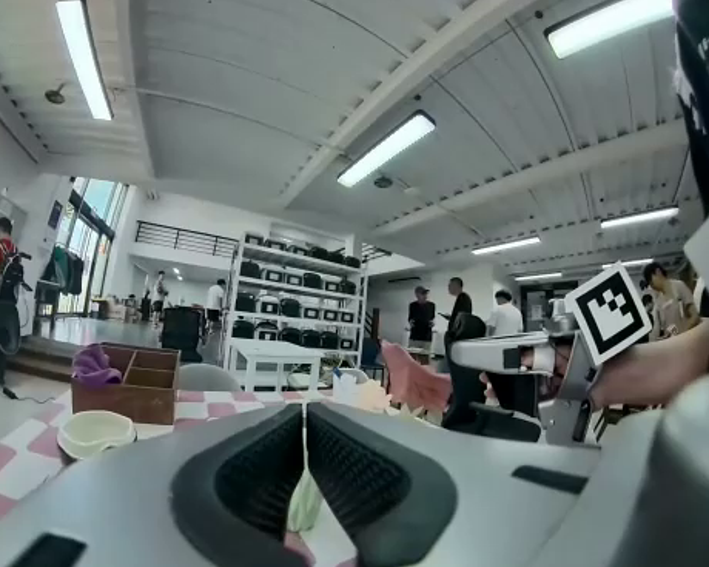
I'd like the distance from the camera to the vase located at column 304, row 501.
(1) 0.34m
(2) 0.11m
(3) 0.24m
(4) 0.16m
(4) 0.16m
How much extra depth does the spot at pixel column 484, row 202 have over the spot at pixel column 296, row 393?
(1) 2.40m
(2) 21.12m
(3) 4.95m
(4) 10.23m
(1) 2.40m
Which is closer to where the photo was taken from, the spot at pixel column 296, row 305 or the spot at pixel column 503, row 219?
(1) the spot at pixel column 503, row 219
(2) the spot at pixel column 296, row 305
(2) the spot at pixel column 296, row 305
